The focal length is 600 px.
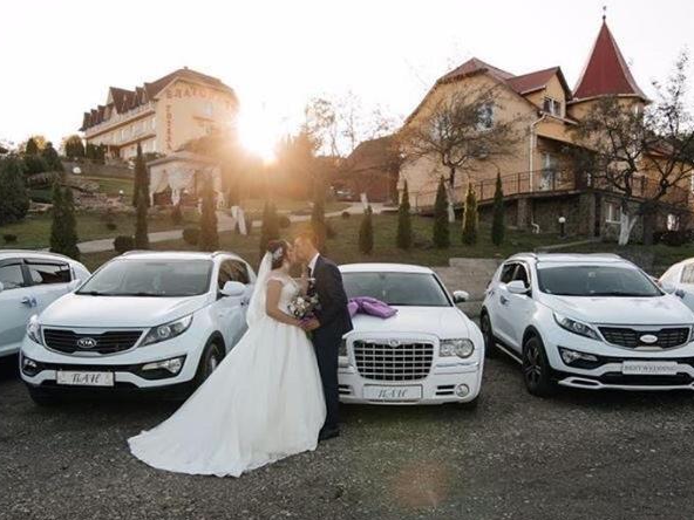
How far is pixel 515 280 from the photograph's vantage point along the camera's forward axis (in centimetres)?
902

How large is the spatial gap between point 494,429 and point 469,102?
3451 centimetres

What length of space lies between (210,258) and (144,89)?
7237 centimetres

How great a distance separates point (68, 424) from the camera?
19.9ft

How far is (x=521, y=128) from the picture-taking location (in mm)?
37169

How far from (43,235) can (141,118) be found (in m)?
46.0

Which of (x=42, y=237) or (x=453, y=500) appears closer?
(x=453, y=500)

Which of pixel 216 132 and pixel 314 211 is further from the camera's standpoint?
pixel 216 132

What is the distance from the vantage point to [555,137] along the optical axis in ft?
126

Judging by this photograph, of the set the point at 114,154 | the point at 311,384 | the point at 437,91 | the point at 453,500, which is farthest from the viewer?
the point at 114,154

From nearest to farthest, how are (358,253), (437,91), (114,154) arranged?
(358,253)
(437,91)
(114,154)

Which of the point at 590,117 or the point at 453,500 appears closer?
the point at 453,500

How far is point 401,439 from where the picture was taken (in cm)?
558

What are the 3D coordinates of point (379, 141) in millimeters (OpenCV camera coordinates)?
(2158, -7725, 40193)

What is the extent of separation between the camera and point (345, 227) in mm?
32304

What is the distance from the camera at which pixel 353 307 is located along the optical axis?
6.63 m

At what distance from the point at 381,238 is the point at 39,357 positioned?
77.5 ft

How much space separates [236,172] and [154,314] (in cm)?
4298

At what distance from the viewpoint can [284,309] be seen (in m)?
5.61

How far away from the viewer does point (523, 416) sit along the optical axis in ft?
20.8

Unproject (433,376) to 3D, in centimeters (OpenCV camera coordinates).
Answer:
(88, 119, 596)

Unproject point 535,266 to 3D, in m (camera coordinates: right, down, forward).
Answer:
(2.68, 0.11, 8.46)

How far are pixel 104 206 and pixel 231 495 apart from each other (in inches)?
1541
